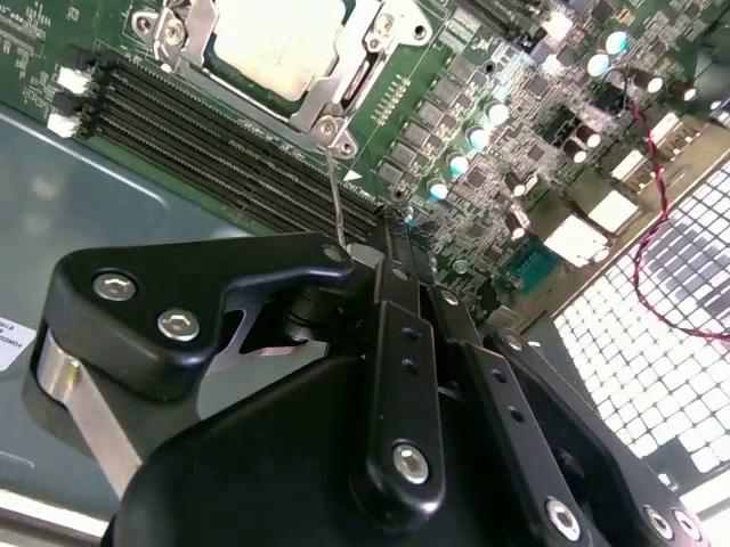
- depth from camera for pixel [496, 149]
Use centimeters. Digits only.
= 20.2
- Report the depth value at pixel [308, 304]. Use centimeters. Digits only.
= 10.7
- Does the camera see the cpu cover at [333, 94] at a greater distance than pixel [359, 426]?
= Yep
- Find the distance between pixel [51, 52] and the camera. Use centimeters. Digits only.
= 18.5
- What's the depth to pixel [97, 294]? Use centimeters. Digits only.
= 6.9
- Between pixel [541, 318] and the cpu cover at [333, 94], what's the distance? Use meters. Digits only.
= 0.138
